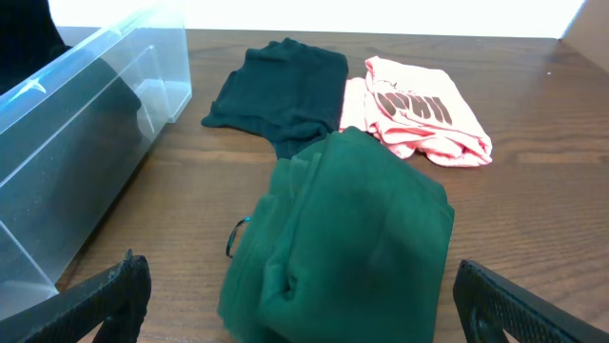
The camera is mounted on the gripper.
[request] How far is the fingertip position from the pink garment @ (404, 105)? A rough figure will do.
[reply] 27 cm.
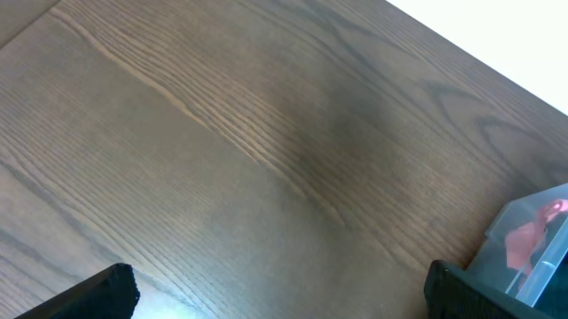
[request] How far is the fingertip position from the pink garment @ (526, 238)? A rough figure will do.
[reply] 35 cm.
